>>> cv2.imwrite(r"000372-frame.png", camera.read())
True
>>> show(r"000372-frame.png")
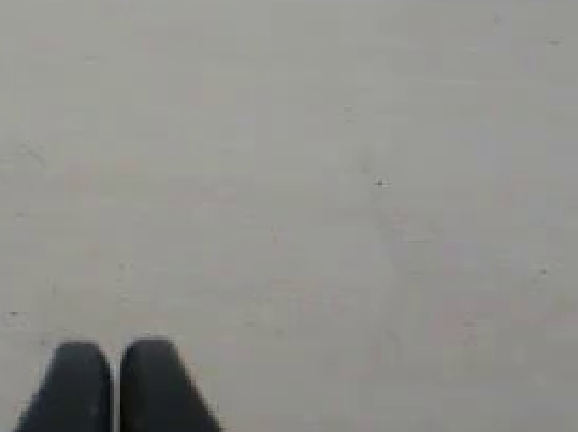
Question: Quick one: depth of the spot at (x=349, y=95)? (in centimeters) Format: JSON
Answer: {"value_cm": 55.9}

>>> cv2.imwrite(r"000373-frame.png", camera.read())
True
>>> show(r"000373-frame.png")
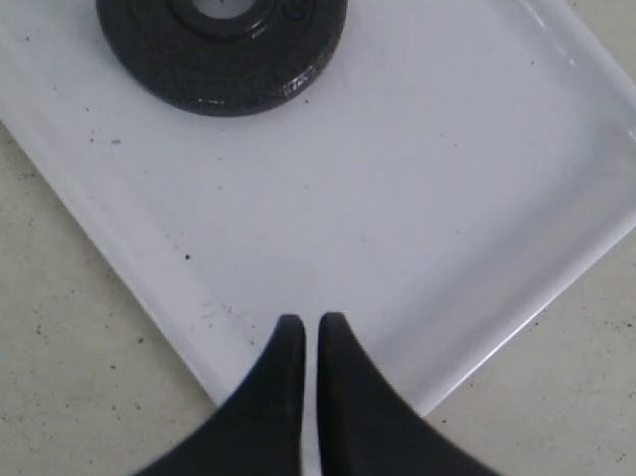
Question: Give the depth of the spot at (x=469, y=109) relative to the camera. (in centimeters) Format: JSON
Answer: {"value_cm": 20.0}

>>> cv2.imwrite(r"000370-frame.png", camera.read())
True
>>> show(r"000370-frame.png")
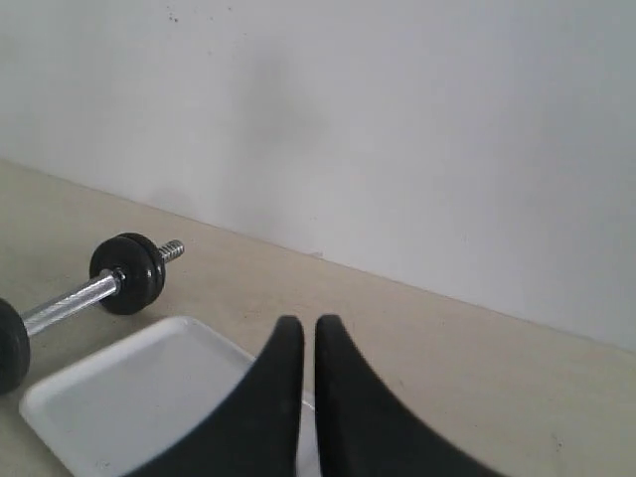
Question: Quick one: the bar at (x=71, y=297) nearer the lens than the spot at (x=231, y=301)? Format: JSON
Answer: {"value": true}

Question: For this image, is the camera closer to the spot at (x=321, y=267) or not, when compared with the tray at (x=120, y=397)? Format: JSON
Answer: {"value": false}

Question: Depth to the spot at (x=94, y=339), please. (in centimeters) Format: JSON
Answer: {"value_cm": 54.0}

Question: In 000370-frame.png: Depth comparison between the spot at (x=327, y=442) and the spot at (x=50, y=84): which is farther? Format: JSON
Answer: {"value": "spot at (x=50, y=84)"}

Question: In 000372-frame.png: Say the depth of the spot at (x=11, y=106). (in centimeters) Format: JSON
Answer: {"value_cm": 50.8}

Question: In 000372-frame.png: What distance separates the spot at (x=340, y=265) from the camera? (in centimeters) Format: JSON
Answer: {"value_cm": 44.2}

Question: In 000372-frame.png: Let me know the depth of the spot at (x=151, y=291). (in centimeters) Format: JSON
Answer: {"value_cm": 41.2}

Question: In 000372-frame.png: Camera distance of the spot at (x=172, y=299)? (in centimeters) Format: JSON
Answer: {"value_cm": 41.0}

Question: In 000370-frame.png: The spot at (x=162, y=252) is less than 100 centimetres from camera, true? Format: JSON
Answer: {"value": true}

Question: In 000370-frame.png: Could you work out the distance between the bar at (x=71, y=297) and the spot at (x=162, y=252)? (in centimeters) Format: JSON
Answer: {"value_cm": 12.8}

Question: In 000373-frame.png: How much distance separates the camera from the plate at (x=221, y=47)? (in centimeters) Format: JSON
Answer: {"value_cm": 18.1}

